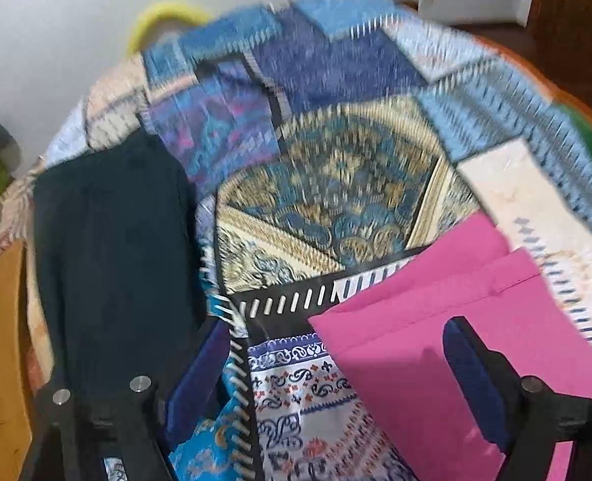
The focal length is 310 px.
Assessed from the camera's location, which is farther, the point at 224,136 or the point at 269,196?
the point at 224,136

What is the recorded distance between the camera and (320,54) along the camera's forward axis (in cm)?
39.7

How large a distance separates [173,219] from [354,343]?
177 mm

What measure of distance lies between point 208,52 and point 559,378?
59.7 cm

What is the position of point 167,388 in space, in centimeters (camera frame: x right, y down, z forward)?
(-3.5, 3.9, 7.1)

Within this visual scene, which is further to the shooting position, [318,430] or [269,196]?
[269,196]

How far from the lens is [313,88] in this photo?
0.386m

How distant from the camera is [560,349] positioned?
5.66 inches

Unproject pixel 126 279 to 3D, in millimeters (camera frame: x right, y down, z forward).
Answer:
(-144, 33, 233)

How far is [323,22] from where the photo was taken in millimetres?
407

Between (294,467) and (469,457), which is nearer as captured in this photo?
(469,457)

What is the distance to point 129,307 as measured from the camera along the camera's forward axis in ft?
0.727

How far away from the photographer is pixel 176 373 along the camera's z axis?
7.7 cm

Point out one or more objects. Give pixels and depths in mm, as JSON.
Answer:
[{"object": "dark garment", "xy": [114, 236], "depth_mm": 255}]

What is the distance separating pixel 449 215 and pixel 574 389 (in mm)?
184

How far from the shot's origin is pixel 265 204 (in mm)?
252

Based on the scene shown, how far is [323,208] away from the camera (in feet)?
0.818

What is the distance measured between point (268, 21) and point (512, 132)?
1.407 feet
